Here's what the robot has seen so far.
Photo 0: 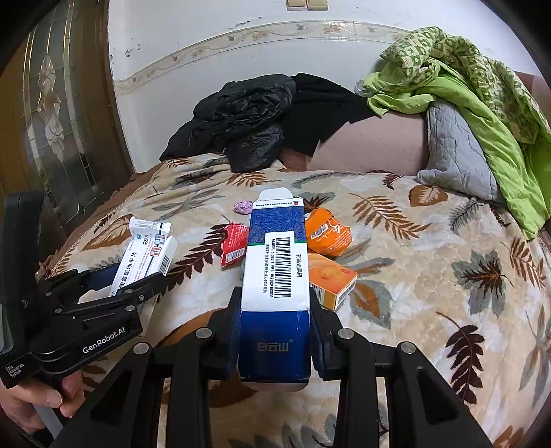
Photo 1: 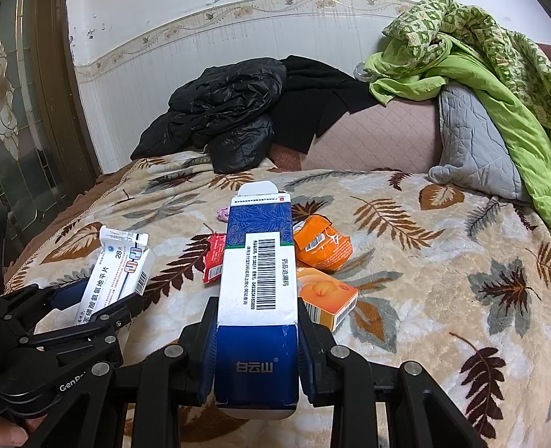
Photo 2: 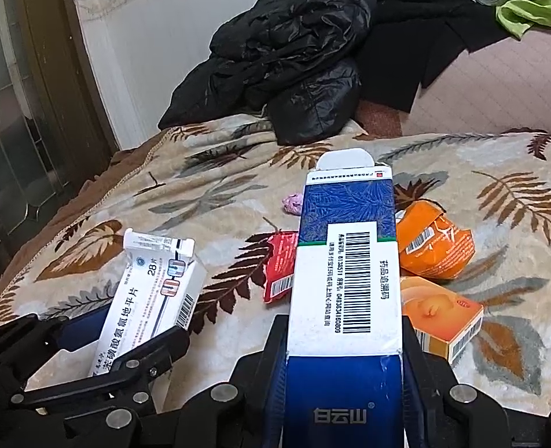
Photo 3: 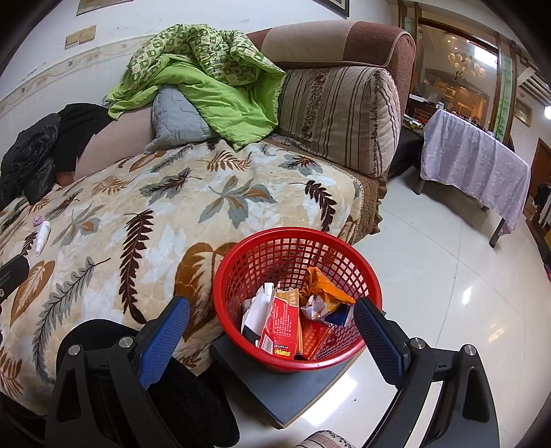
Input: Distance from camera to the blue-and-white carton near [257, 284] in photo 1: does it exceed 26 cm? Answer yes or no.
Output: no
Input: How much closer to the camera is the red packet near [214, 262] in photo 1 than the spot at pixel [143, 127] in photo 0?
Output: 60.1 cm
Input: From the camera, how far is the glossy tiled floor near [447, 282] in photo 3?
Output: about 77.9 cm
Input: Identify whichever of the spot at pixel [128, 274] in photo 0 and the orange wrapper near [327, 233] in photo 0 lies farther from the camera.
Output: the orange wrapper near [327, 233] in photo 0
